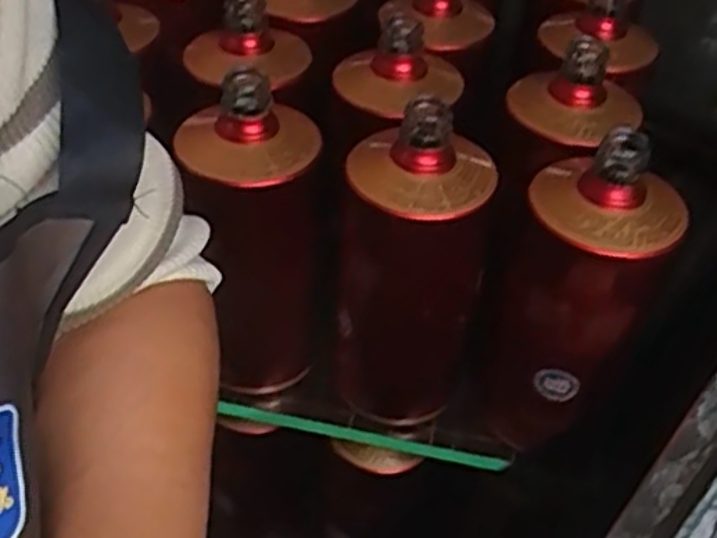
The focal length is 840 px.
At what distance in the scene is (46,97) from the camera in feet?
0.82

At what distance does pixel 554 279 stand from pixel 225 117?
0.633 feet

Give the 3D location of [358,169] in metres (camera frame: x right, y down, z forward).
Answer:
(0.000, -0.053, 0.446)

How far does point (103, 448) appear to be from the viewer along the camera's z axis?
273 millimetres

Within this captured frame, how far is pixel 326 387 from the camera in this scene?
0.55 metres

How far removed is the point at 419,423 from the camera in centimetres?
53.5

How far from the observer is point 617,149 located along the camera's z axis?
0.42 m

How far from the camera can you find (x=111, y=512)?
253 millimetres

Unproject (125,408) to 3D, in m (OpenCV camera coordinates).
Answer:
(-0.080, 0.048, 0.288)

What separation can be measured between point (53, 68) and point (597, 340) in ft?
1.04

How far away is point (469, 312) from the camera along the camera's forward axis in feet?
1.57

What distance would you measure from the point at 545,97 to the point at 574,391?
177mm

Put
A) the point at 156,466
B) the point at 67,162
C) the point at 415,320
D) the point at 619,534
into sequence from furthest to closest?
the point at 415,320, the point at 619,534, the point at 156,466, the point at 67,162

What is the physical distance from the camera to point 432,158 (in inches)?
17.19

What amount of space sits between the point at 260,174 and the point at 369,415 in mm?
179

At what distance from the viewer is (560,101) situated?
50.2 centimetres

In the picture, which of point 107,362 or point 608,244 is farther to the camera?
point 608,244

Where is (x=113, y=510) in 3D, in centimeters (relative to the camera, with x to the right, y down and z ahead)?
(-7.4, 7.3, 25.3)

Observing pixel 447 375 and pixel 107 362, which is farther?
pixel 447 375

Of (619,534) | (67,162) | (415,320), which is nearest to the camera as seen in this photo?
(67,162)

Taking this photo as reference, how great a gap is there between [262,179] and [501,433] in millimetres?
223

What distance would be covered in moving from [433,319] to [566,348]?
76mm
